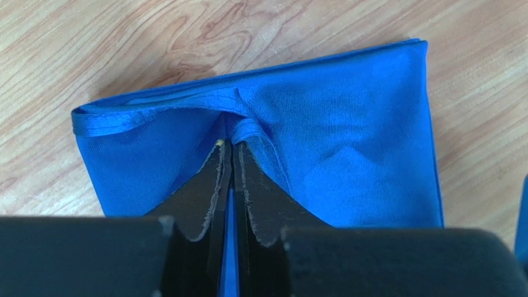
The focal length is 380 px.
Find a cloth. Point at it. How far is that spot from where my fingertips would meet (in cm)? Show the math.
Where the fingertips would meet: at (232, 150), depth ≈ 14.9 cm
Cloth: at (329, 116), depth ≈ 17.8 cm
Forward = object depth - fingertip depth = 17.8 - 14.9 = 2.9 cm
Right of the fingertips ≈ 4.5 cm
Down from the fingertips ≈ -1.2 cm
Total distance = sqrt(forward^2 + right^2 + down^2) = sqrt(2.9^2 + 4.5^2 + (-1.2)^2) = 5.5 cm
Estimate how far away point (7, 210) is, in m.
0.17
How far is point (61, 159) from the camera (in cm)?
17.3
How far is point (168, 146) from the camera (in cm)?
16.8
